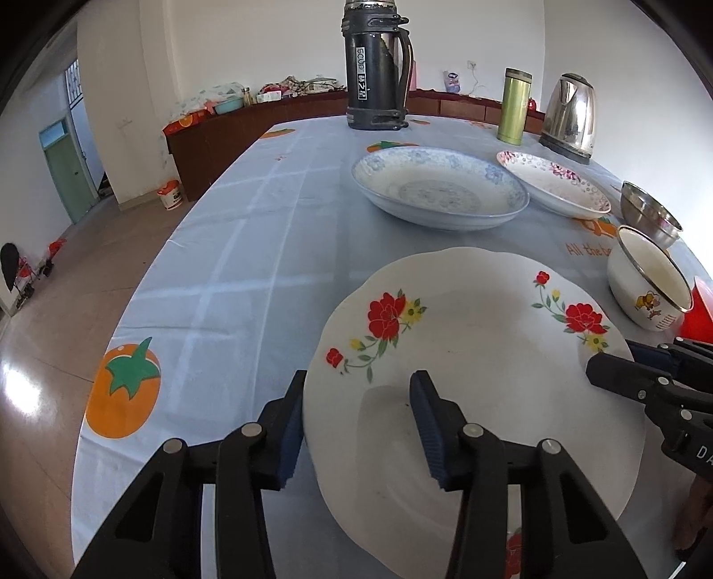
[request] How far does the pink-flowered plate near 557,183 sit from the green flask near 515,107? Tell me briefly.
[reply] They're about 26.4 cm apart.
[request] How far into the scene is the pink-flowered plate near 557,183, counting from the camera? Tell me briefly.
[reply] Somewhere near 30.2 cm.
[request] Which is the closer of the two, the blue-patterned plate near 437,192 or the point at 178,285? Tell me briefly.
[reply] That's the point at 178,285.
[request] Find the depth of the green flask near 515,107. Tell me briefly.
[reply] Looks like 40.0 cm.
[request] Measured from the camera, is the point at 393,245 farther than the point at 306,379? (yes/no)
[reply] yes
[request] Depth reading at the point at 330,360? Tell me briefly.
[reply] It's roughly 11.4 cm from the lens.
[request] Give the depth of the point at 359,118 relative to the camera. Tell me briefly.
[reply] It's 46.3 cm away.
